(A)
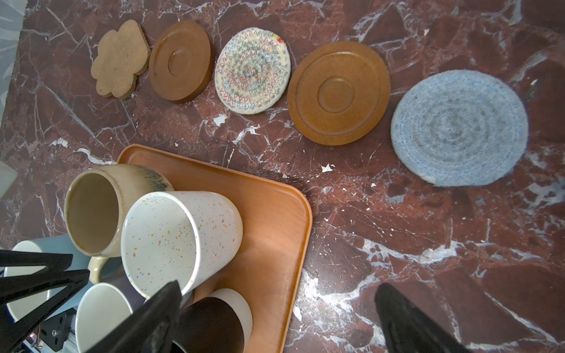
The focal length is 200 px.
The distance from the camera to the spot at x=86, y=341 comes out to 0.21 m.
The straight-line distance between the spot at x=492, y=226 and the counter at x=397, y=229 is 0.08 m.
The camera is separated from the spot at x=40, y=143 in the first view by 0.40 m.
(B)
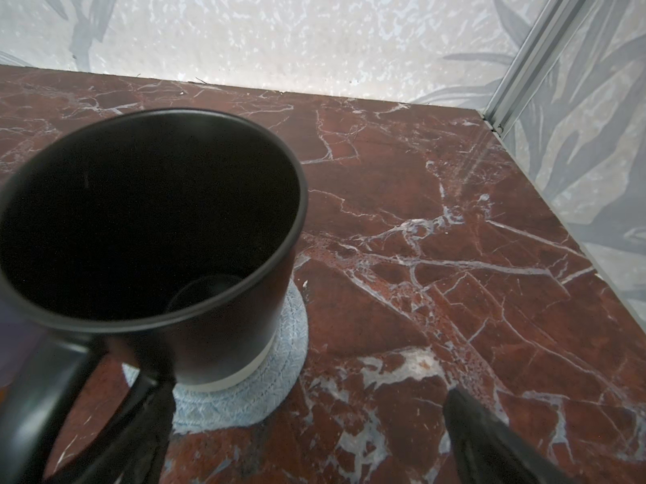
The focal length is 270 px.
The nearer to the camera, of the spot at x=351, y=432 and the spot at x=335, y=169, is the spot at x=351, y=432.
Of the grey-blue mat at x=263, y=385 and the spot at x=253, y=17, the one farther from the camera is the spot at x=253, y=17.
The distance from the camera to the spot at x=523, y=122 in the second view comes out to 0.42 m.
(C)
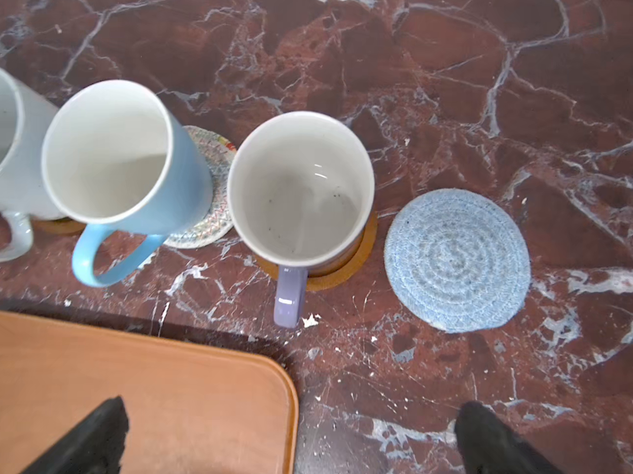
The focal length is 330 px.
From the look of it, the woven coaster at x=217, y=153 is 0.29 m from the camera.
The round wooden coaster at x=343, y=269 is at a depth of 0.27 m.
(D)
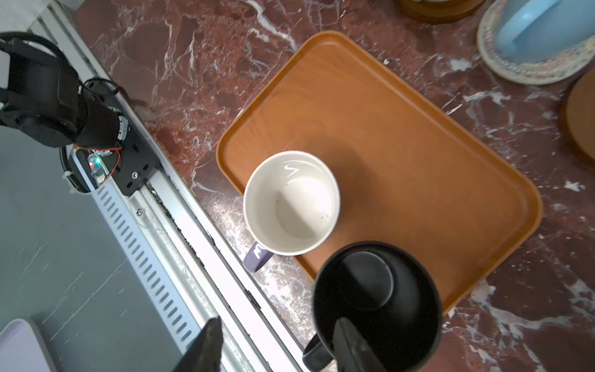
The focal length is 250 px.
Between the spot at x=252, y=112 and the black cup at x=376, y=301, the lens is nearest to the black cup at x=376, y=301.
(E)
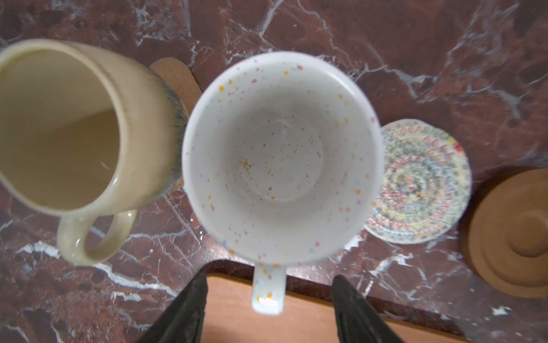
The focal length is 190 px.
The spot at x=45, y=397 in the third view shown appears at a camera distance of 0.27 m.
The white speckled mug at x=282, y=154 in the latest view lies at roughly 0.18 m from the camera.
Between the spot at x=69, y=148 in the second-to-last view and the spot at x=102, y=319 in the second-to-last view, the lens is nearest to the spot at x=102, y=319 in the second-to-last view.
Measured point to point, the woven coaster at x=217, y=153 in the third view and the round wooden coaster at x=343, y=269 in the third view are 0.15 m apart.
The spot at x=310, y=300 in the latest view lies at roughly 0.19 m from the camera.
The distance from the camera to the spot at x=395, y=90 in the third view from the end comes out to 0.30 m.
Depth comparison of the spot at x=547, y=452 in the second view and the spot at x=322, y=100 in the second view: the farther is the spot at x=322, y=100 in the second view.
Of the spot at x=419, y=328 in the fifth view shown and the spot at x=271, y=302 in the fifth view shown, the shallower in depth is the spot at x=271, y=302 in the fifth view shown.
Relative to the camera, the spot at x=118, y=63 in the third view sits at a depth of 0.32 m.
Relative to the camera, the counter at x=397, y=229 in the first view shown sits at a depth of 0.21 m.
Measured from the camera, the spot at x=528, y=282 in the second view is 0.23 m away.
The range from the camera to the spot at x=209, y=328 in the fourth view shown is 0.08 m.
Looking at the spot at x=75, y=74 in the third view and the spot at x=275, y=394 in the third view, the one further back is the spot at x=75, y=74 in the third view.
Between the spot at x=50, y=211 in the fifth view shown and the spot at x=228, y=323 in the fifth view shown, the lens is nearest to the spot at x=50, y=211 in the fifth view shown.
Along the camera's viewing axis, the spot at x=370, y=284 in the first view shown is 0.21 m out.
